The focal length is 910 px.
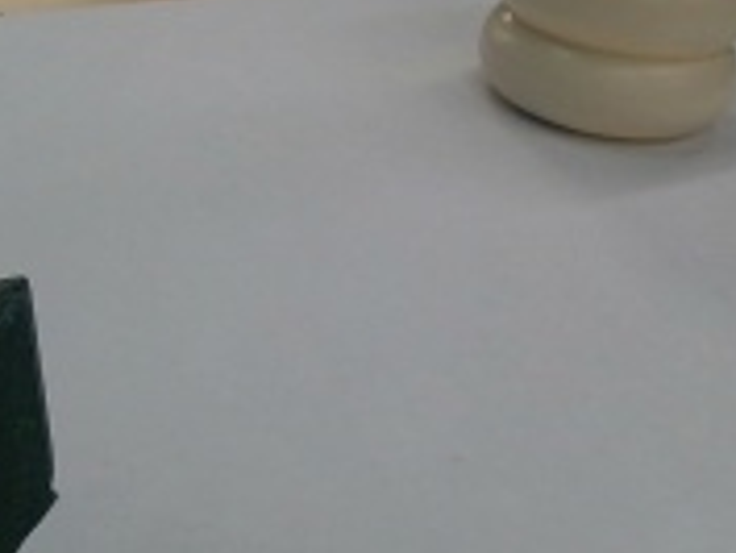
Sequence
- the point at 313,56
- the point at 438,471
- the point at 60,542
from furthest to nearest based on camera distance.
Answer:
the point at 313,56 > the point at 438,471 > the point at 60,542

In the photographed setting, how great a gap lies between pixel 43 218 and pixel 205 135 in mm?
73

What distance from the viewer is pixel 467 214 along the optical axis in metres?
0.291

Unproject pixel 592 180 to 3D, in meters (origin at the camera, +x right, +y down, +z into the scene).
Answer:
(0.079, -0.034, 0.318)

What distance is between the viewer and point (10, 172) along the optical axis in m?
0.291

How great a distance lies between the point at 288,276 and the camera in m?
0.255

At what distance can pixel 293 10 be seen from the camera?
44.2cm

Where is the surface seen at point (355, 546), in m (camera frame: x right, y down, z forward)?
(-0.002, 0.054, 0.178)

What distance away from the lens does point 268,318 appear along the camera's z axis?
239mm

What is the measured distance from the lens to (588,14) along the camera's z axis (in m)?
0.318

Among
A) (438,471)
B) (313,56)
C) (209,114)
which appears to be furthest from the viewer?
(313,56)

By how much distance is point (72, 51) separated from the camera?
1.232 ft

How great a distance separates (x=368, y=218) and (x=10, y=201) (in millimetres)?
109

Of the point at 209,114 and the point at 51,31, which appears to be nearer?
the point at 209,114

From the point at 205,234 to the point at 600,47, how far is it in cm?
15.9

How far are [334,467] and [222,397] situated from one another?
3.4 centimetres

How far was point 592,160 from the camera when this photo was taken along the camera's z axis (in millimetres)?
332

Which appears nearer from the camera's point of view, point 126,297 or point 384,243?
point 126,297

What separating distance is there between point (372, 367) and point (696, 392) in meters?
0.082

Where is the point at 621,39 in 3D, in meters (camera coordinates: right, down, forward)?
(0.090, -0.083, 0.318)

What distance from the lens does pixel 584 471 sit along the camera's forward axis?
20.0cm

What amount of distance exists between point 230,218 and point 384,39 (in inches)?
6.90

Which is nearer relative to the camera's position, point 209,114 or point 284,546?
point 284,546
